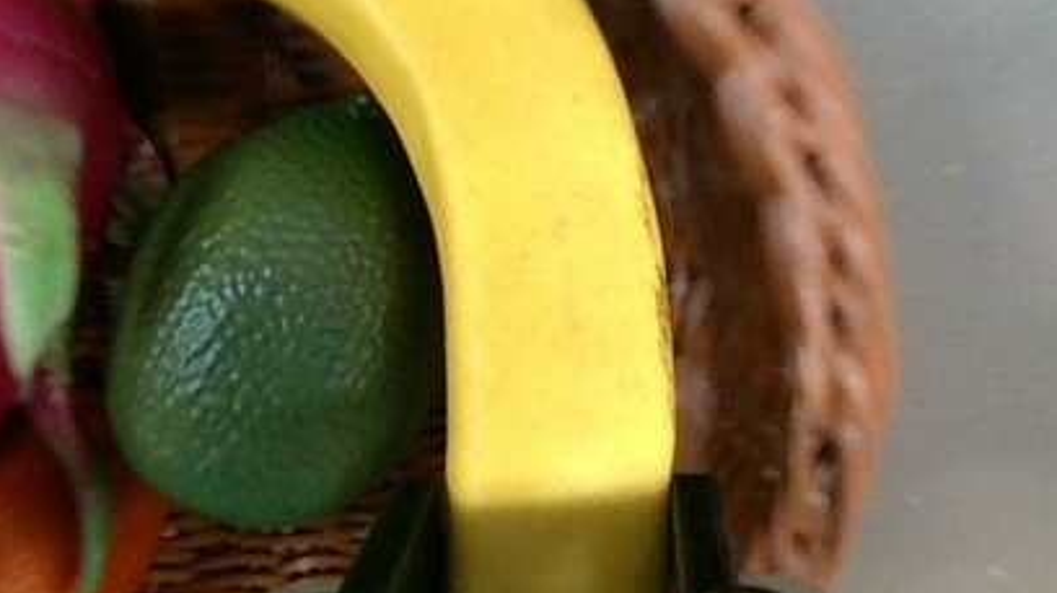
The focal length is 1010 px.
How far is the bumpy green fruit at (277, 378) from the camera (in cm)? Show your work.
Real size ≈ 7.7 cm
Edge pixels: (247, 134), (296, 527)
Apparent size = √((296 - 247)² + (527 - 134)²) = 396 px
Depth = focal length × real size / apparent size = 1010 × 7.7 / 396 = 19.6 cm
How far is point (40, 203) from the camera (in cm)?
16.0
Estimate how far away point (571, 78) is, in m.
0.153
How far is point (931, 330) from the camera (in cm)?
24.1
